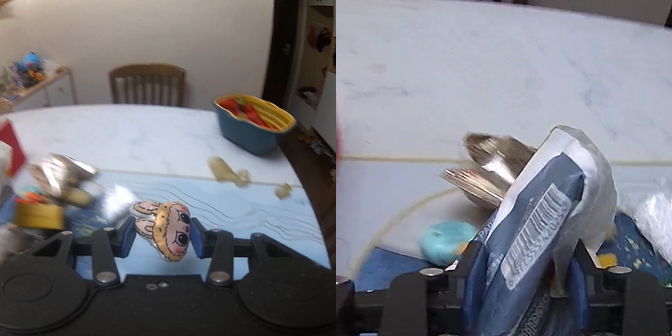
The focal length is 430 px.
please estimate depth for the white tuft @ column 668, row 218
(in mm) 312 mm
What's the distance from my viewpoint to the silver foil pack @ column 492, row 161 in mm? 293 mm
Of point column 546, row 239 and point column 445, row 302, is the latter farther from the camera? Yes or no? no
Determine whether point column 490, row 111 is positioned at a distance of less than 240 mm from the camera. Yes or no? no
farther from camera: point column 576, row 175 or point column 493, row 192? point column 493, row 192
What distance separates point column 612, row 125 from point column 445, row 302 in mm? 346 mm
